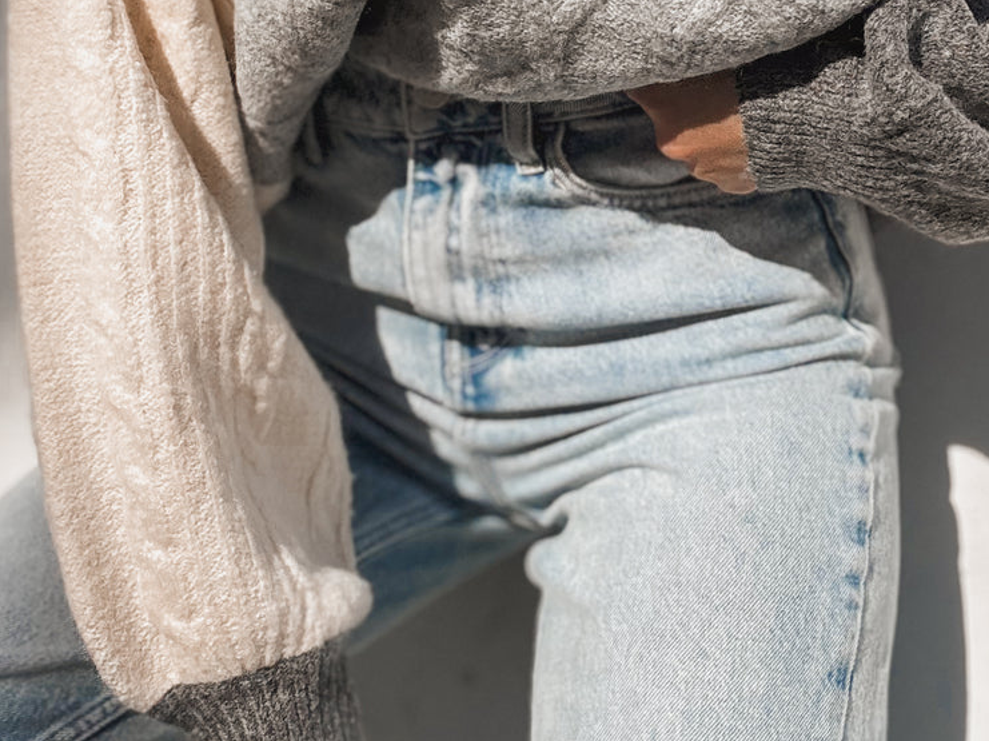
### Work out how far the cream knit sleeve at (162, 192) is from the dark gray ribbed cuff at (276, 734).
They're about 23.4 centimeters apart.

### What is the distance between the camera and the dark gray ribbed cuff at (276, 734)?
About 86.5 centimeters.

